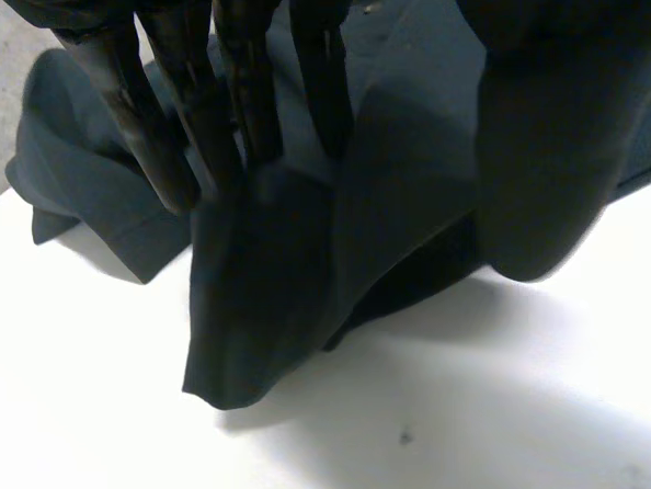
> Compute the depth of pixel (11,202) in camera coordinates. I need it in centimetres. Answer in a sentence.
Relative to the camera, pixel (11,202) sits at a depth of 51.1 centimetres.
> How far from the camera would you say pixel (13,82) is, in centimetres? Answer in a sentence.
From where the picture was taken, pixel (13,82) is about 58.6 centimetres away.
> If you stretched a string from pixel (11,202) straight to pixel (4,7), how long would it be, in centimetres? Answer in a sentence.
The direct distance between pixel (11,202) and pixel (4,7) works out to 28.2 centimetres.
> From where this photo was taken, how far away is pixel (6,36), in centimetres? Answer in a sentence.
In camera coordinates, pixel (6,36) has a depth of 57.5 centimetres.
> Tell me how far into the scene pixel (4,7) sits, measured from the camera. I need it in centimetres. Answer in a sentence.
In camera coordinates, pixel (4,7) has a depth of 57.2 centimetres.
